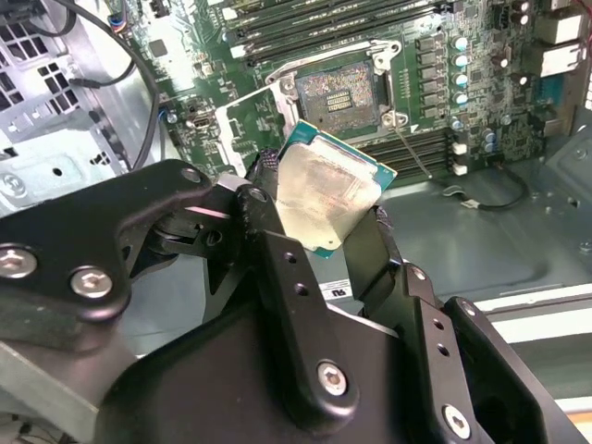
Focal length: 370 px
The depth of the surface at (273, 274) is 8.0 centimetres.
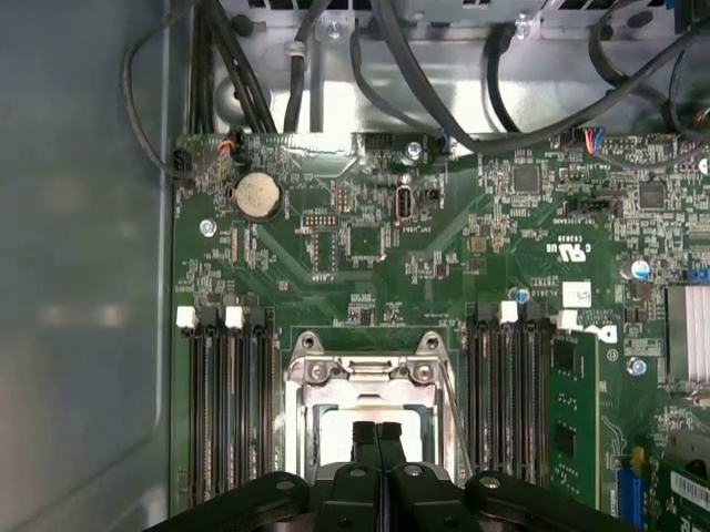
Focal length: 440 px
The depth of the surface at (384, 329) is 19.9 centimetres.
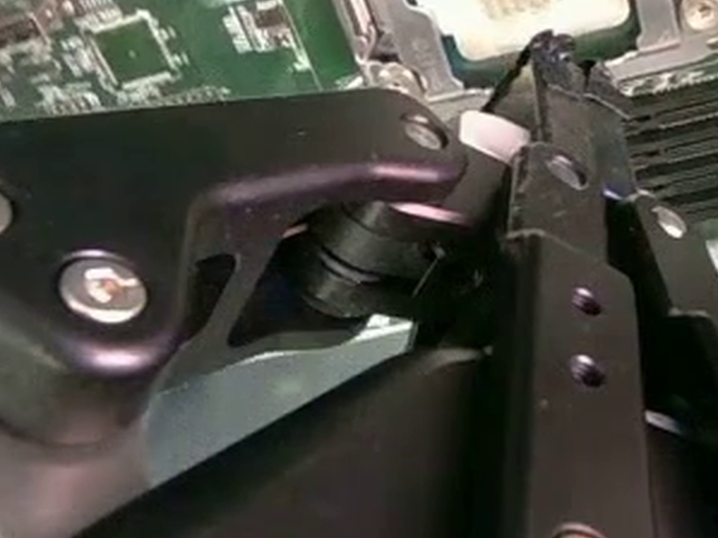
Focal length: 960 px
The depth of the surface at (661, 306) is 10.2 centimetres.
